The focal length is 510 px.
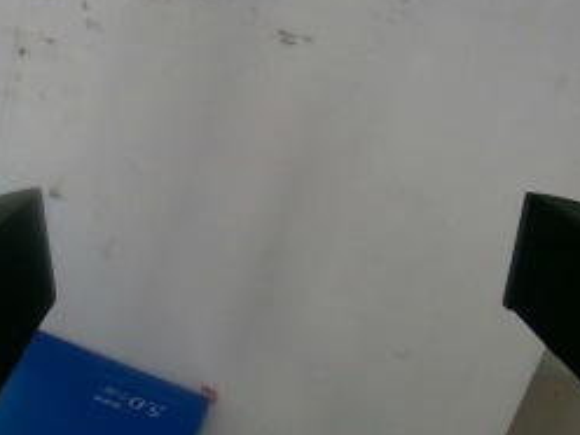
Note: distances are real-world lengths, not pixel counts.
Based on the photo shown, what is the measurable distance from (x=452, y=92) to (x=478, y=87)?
1.1 centimetres

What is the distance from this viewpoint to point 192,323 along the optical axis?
26.3 centimetres

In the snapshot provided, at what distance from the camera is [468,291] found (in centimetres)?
25.5

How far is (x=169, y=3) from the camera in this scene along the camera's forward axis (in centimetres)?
23.5

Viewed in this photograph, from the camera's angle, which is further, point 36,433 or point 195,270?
point 195,270

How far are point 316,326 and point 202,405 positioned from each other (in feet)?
0.236

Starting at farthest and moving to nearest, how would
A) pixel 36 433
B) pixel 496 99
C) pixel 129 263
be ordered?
pixel 129 263 > pixel 496 99 > pixel 36 433

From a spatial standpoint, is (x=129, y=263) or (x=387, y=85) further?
(x=129, y=263)

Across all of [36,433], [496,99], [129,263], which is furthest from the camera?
[129,263]

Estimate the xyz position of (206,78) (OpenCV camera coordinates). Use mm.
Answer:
(-41, -68, 240)

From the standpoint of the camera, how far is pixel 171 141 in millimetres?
246

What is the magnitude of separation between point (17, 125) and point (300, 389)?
202 mm

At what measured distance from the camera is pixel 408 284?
25.5 centimetres

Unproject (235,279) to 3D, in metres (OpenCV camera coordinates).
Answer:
(-0.029, 0.031, 0.258)

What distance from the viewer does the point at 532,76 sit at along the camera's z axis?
0.236m

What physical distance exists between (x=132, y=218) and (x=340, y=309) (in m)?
0.115

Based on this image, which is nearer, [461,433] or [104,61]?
[104,61]

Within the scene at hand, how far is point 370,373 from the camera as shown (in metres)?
0.264

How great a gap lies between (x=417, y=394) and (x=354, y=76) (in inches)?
6.26

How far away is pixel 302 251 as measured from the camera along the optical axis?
0.254 m

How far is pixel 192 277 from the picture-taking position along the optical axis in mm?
258

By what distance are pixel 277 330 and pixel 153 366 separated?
70 millimetres

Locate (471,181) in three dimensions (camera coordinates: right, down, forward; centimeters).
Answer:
(8.3, -1.7, 24.5)
